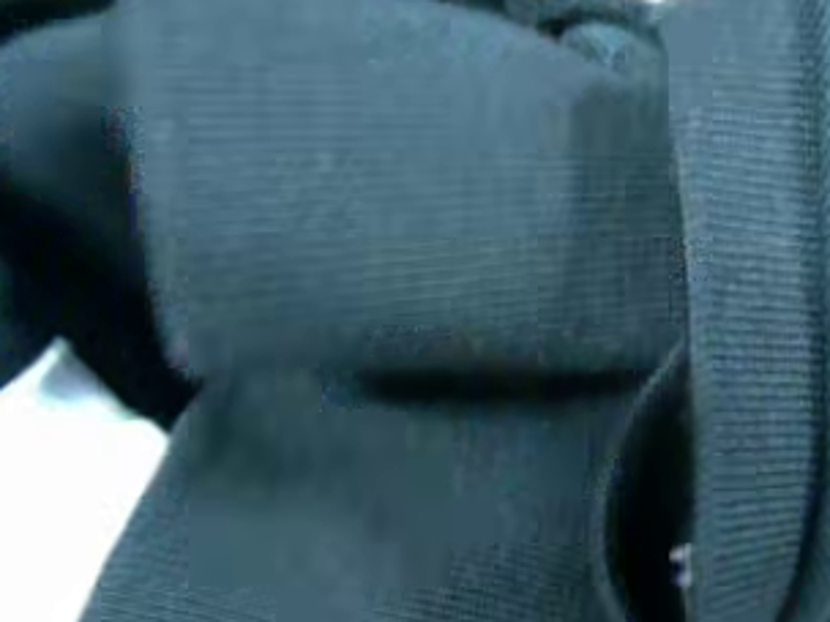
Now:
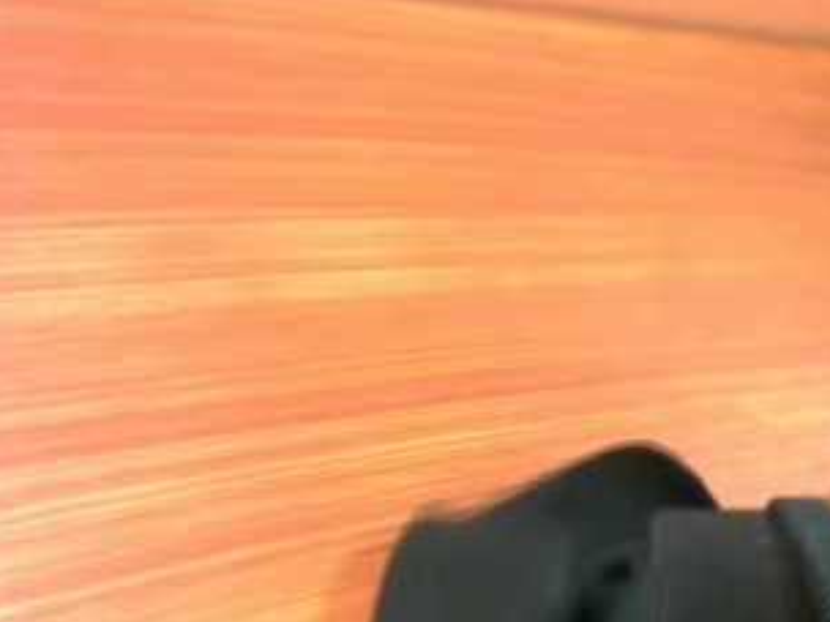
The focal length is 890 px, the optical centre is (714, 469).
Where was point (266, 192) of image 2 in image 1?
out of view
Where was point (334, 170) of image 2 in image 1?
out of view
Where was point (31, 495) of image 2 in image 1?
out of view
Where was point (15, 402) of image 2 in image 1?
out of view
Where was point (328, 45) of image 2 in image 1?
out of view
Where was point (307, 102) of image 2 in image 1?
out of view
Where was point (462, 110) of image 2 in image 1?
out of view
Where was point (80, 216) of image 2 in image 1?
out of view
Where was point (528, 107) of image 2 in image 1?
out of view
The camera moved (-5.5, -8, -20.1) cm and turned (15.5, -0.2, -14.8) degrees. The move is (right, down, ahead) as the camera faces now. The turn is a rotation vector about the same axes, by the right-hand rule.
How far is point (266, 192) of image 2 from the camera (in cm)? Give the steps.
Same point in image 1: out of view, so can't triangulate
Depth ≈ 35.2 cm
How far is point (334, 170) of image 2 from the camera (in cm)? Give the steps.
Same point in image 1: out of view, so can't triangulate
Depth ≈ 37.1 cm
